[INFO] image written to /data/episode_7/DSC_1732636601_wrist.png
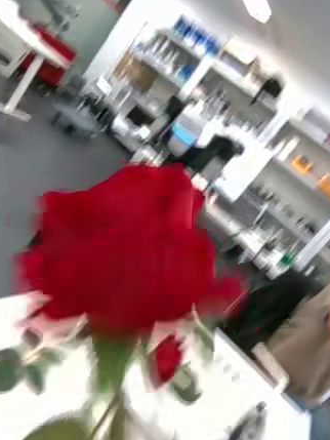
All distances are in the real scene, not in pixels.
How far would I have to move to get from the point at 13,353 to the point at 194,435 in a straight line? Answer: 0.360 m
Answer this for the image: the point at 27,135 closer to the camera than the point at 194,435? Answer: no
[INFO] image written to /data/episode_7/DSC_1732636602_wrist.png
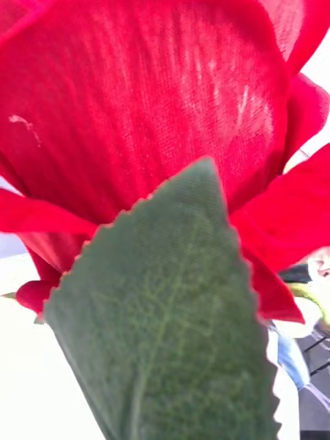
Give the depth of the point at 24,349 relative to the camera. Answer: 0.422 m
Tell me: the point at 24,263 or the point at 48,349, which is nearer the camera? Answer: the point at 48,349
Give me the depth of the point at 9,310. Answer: 0.453 m
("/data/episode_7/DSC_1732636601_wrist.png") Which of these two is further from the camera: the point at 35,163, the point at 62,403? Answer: the point at 35,163
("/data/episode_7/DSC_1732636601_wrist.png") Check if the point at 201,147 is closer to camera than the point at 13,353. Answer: no
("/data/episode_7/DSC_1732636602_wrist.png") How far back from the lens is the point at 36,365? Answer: 0.415 m
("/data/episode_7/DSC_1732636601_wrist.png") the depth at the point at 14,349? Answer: 0.619 m
